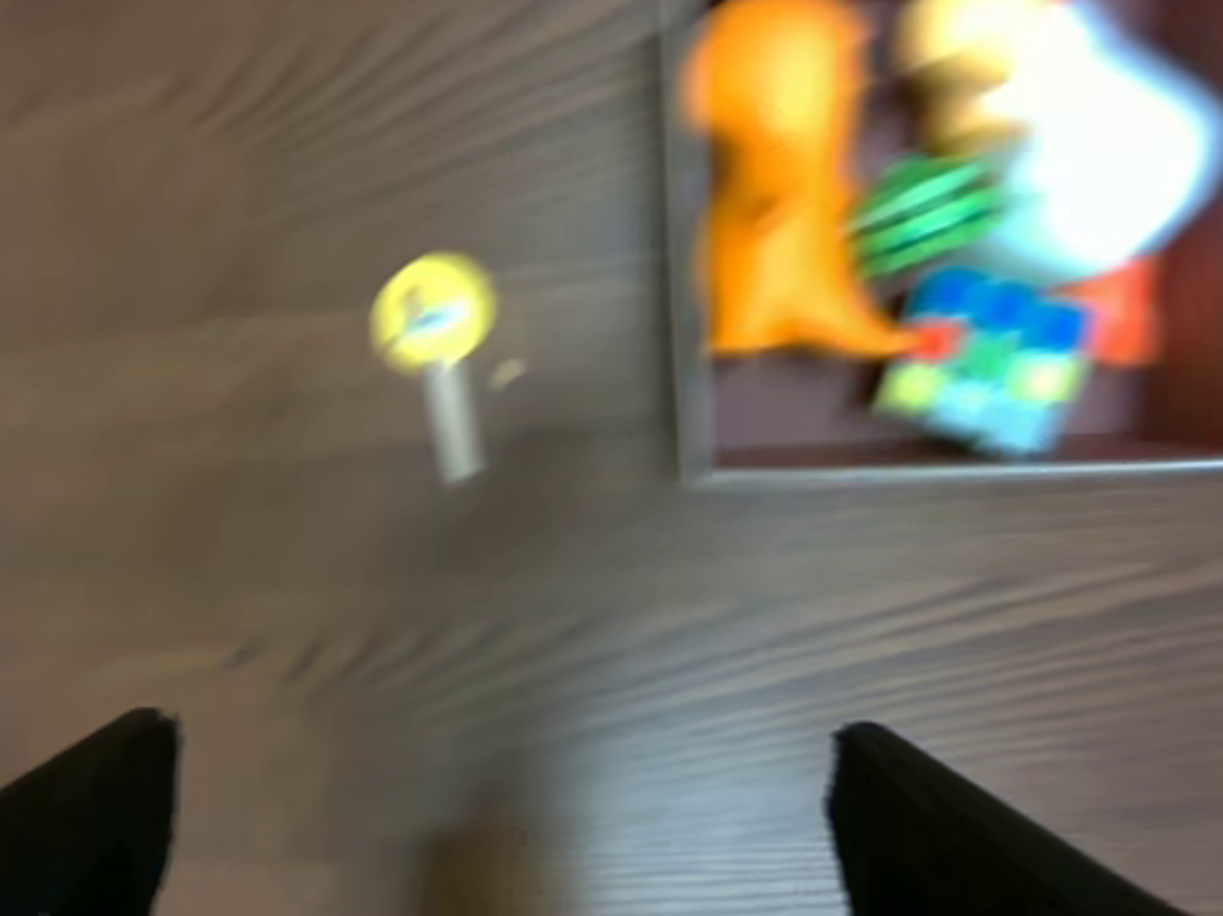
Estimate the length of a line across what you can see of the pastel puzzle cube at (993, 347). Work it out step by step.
Actual span ~ 5.9 cm
Edges: (963, 440), (1016, 281)
Span in the image = sqrt((1016 - 963)**2 + (440 - 281)**2) = 168 px
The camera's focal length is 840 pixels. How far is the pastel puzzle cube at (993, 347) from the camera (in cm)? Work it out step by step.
Depth = focal length * actual span / span in the image = 840 * 5.9 / 168 = 29.5 cm
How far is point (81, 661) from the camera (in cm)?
44.2
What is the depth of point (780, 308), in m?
0.315
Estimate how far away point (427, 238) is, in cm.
39.0
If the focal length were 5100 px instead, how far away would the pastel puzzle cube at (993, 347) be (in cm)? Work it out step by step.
Depth = focal length * actual span / span in the image = 5100 * 5.9 / 168 = 179.1 cm
